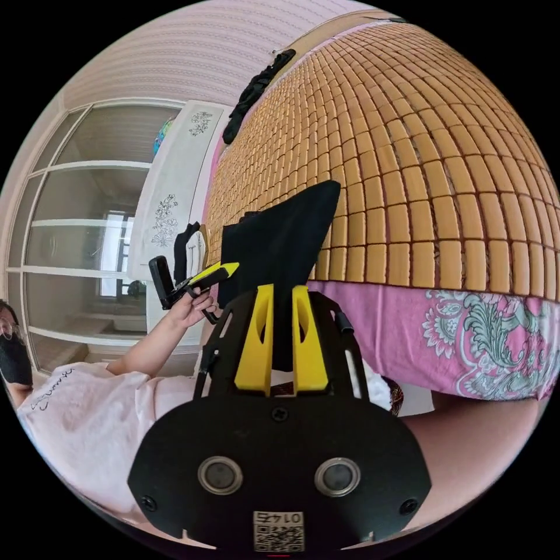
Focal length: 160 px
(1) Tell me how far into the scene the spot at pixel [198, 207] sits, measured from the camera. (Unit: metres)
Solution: 0.943
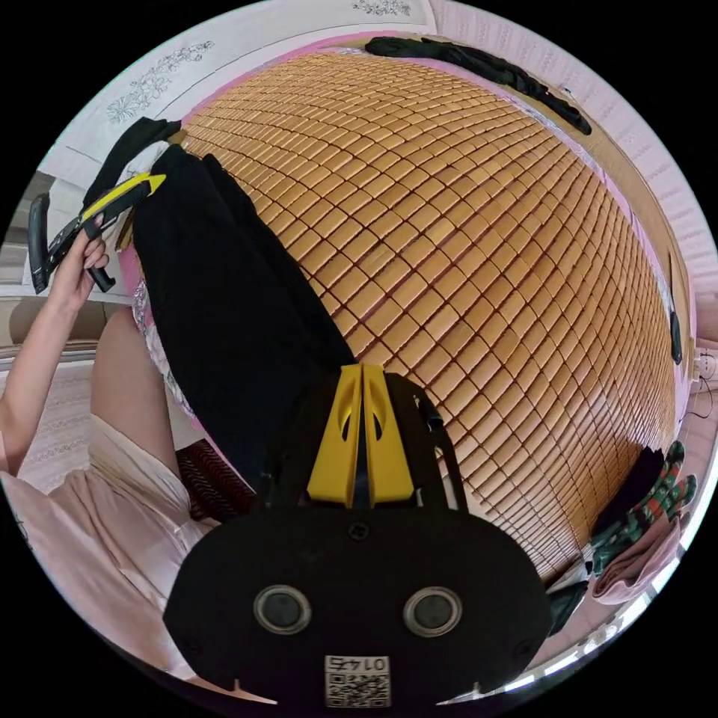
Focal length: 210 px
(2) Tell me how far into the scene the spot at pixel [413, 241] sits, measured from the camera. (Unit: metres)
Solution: 0.180
